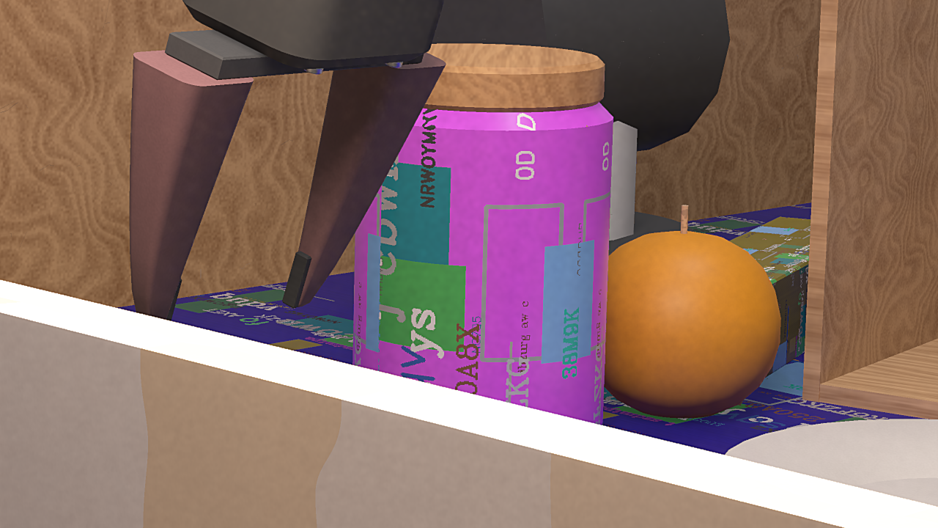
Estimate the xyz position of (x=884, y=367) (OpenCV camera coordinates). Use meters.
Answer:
(0.161, 0.040, 1.102)

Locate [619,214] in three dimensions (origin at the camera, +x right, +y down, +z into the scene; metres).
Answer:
(0.064, -0.021, 1.210)

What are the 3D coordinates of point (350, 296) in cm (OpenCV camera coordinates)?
(-5.2, 1.4, 125.3)

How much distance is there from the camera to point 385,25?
0.720 m

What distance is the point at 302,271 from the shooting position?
77.7 centimetres

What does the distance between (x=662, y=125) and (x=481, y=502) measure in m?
0.778

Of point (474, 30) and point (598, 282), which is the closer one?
point (598, 282)

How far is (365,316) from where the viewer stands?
958 mm

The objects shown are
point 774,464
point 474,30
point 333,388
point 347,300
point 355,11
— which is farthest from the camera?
point 347,300

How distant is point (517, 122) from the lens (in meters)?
0.926

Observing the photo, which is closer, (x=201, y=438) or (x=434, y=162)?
(x=201, y=438)

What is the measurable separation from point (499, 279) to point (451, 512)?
46.8 cm

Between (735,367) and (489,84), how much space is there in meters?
0.156

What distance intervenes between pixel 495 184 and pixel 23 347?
0.397 meters

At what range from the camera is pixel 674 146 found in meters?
1.668

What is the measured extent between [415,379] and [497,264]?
0.049m

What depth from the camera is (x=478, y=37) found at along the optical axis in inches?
45.98

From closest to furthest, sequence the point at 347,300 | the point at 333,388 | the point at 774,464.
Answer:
the point at 333,388
the point at 774,464
the point at 347,300

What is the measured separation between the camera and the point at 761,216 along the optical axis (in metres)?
1.504

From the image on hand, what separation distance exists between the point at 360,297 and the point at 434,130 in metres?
0.070

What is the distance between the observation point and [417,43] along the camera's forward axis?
0.735 m

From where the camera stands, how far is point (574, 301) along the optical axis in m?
0.946

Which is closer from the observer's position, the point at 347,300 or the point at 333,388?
the point at 333,388
